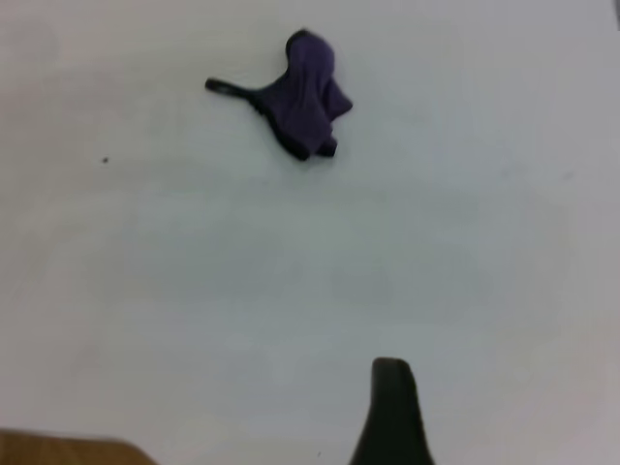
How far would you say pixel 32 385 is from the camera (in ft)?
1.506

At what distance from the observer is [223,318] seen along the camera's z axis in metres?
0.489

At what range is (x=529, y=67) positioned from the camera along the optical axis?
62.7 cm

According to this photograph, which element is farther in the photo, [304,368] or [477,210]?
[477,210]

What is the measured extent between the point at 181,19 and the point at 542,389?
511 mm

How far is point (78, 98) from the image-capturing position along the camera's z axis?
590 mm

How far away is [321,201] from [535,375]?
23.2 centimetres

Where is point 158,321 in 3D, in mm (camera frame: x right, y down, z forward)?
(-120, 69, 485)

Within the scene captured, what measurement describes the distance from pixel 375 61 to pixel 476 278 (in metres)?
0.259

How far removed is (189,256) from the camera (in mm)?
514

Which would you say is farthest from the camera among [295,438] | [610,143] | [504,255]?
[610,143]

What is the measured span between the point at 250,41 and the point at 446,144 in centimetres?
23.6

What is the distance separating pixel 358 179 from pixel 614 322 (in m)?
0.250

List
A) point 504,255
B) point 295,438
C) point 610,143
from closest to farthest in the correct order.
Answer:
point 295,438, point 504,255, point 610,143

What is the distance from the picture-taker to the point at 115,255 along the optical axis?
0.512m

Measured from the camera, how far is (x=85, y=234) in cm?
52.0

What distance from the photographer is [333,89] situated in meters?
0.587

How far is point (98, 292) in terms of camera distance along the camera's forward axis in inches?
19.53

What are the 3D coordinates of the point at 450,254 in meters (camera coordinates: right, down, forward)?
(0.129, 0.015, 0.523)

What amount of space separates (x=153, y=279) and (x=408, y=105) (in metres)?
0.305

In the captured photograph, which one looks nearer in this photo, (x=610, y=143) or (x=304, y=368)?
(x=304, y=368)

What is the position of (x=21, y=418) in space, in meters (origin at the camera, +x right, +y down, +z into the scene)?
(-0.213, 0.136, 0.448)

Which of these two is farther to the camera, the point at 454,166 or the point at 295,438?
the point at 454,166
